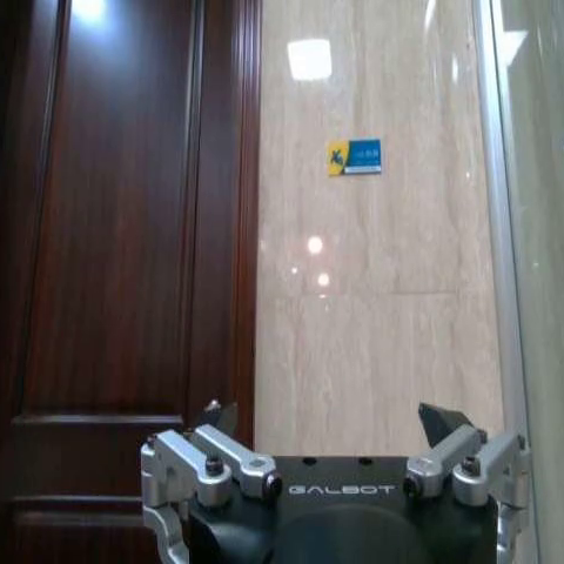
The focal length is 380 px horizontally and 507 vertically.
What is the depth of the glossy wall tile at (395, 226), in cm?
80.7
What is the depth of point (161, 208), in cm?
96.7
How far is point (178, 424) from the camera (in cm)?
86.8
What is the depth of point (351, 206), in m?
0.825
